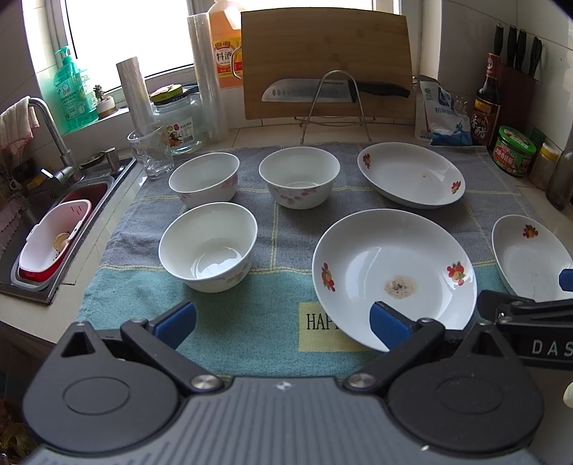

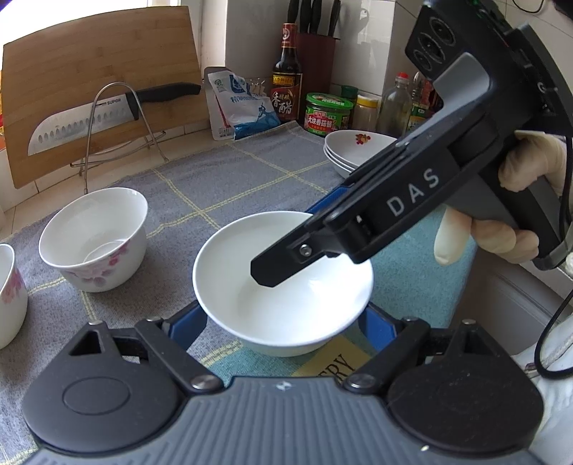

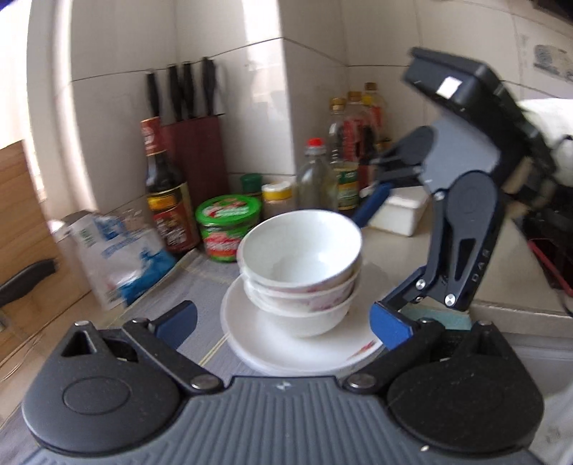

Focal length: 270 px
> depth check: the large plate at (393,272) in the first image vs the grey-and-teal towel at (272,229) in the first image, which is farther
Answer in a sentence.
The grey-and-teal towel sits farther back.
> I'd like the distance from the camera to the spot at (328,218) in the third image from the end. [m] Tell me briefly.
0.348 m or so.
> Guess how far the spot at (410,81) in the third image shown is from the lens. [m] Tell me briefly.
Maybe 0.145 m.
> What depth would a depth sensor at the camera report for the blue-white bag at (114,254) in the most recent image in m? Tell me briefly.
About 0.330 m.
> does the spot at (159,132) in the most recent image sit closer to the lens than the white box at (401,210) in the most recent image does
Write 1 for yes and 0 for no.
1
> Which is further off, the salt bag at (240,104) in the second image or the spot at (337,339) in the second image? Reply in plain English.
The salt bag at (240,104) in the second image, I'd say.
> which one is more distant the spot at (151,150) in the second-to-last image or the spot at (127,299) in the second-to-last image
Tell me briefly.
Looks like the spot at (151,150) in the second-to-last image.
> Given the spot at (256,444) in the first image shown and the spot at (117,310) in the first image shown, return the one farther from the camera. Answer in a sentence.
The more distant is the spot at (117,310) in the first image shown.
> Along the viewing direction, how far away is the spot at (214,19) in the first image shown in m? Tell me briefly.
0.414 m.
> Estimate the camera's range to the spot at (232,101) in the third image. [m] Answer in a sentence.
That's 0.435 m.
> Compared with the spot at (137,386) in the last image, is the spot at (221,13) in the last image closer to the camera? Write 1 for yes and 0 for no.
0
